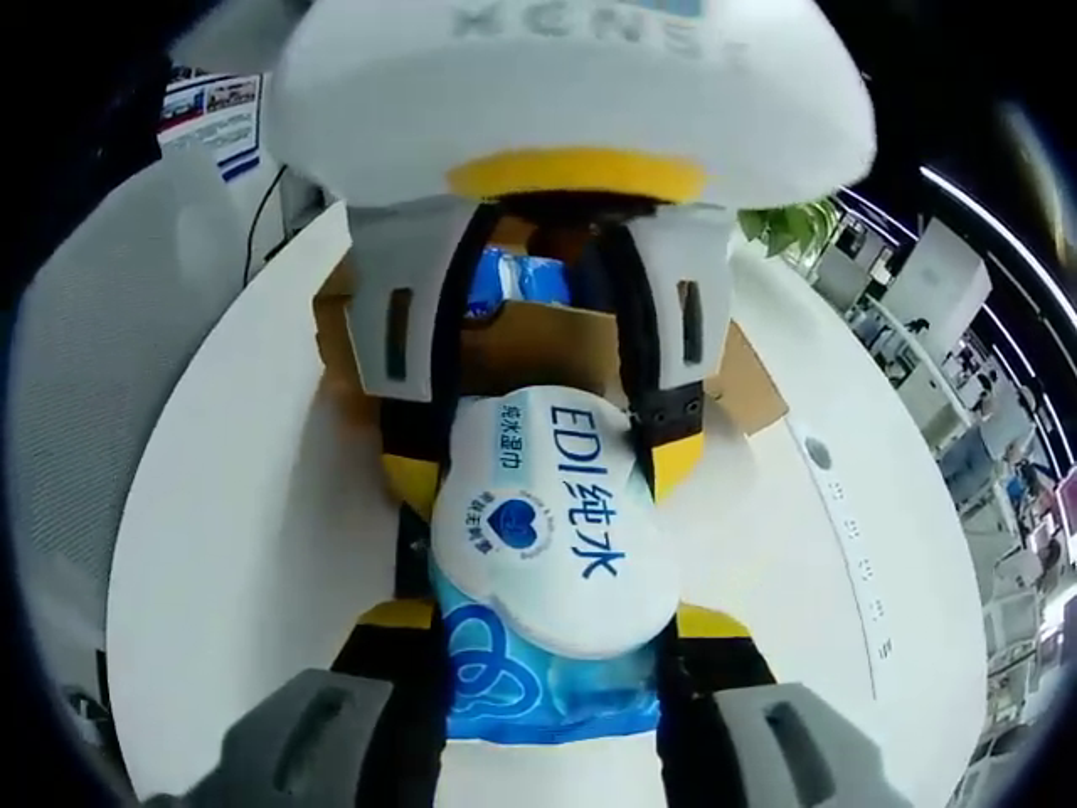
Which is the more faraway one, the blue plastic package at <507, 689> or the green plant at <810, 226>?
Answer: The green plant.
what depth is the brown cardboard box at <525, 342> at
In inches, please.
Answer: 6 inches.
